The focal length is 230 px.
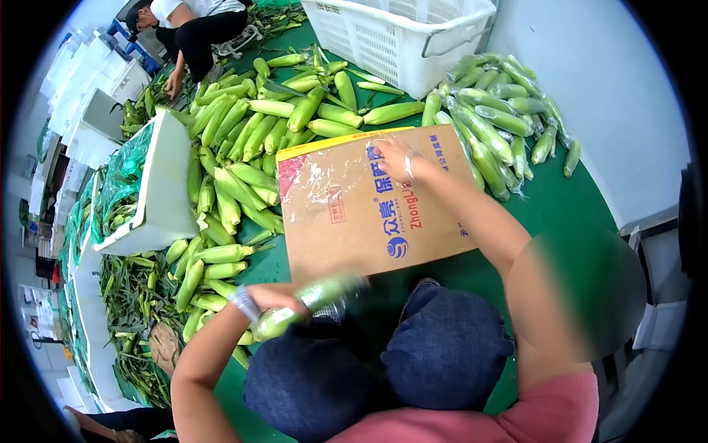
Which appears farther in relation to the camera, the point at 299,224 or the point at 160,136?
the point at 160,136

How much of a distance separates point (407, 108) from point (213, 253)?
31.10 inches

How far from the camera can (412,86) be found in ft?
2.189

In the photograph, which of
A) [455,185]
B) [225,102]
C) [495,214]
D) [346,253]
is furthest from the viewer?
[225,102]

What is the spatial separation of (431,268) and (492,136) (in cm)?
41.7

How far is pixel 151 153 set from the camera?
496mm

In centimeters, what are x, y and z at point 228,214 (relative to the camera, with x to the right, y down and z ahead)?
(-38.7, -2.3, 63.8)

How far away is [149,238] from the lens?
0.653 m

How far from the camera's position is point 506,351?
0.153 metres

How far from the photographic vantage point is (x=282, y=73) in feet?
2.752

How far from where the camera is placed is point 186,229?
0.666 meters

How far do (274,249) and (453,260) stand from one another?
1.782 feet

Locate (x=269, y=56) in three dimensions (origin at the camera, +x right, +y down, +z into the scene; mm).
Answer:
(-438, -882, 913)

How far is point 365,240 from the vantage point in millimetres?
444

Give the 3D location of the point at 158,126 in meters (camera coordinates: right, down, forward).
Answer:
(-0.681, -0.337, 0.529)

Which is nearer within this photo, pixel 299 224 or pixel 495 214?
pixel 495 214

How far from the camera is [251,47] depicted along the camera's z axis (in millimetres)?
977

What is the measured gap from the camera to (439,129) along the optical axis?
1.556 feet

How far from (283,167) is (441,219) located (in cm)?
36.6

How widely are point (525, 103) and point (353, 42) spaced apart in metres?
0.650

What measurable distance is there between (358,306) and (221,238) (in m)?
0.499

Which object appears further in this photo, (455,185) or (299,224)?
(299,224)

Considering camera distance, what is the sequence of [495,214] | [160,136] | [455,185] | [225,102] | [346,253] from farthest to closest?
[225,102] > [160,136] > [346,253] > [455,185] > [495,214]
